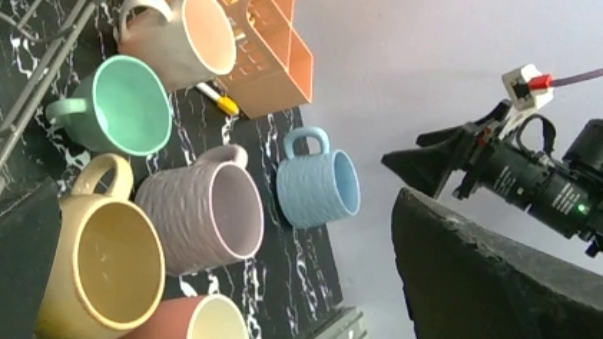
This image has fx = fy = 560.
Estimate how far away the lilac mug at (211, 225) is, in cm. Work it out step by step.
Real size ≈ 9.2 cm
Edge pixels: (187, 167), (228, 263)
Size in pixels = √((228 - 187)² + (263 - 167)²) = 104 px
Distance from the camera = focal length × real size / size in pixels = 560 × 9.2 / 104 = 49.5 cm
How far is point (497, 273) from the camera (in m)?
0.088
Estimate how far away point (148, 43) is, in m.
0.526
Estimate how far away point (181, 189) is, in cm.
49.5
